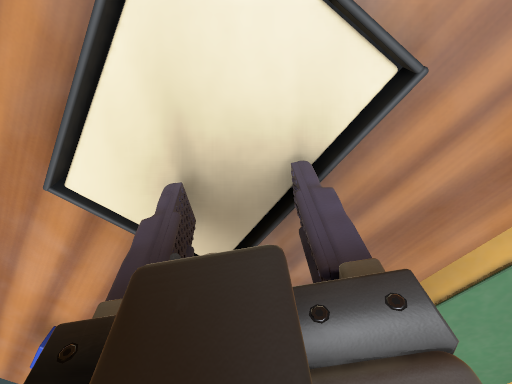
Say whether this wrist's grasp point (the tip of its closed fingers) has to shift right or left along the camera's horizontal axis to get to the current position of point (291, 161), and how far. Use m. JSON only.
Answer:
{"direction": "right", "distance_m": 0.028}

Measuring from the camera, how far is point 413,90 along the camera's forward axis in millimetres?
151

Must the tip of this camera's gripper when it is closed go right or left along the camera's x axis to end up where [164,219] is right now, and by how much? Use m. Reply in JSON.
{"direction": "left", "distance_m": 0.032}

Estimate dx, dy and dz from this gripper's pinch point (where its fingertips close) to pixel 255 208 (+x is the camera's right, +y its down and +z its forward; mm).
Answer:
(8, 10, 17)

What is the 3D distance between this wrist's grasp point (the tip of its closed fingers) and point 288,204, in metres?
0.032

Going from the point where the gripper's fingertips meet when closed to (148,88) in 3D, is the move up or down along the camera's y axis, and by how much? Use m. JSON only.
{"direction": "up", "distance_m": 0.052}

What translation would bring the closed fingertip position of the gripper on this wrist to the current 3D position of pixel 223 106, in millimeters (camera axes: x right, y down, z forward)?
(-8, -44, -17)

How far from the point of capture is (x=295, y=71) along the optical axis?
0.130 metres

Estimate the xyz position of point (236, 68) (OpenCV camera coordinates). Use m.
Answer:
(-0.009, -0.058, 0.131)

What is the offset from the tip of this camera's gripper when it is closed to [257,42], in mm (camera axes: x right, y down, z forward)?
(9, -67, -33)

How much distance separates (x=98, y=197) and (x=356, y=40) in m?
0.171

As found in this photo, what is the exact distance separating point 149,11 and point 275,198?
112 mm

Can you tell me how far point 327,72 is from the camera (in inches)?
5.09

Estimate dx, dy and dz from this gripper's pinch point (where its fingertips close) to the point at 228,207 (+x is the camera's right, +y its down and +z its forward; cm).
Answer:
(-0.9, 0.9, 1.8)

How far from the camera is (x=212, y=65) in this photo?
131mm

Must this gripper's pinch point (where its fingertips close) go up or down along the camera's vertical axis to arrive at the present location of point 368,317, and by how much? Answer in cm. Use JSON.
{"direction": "down", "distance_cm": 2.7}

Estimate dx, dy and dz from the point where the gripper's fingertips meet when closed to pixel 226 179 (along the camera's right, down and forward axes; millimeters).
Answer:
(-9, -8, 7)

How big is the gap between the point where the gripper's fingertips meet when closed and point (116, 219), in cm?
9.2

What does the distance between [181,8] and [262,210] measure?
0.368 ft

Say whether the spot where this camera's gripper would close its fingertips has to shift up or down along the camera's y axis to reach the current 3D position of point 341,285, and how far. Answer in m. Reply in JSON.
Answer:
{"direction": "down", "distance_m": 0.023}
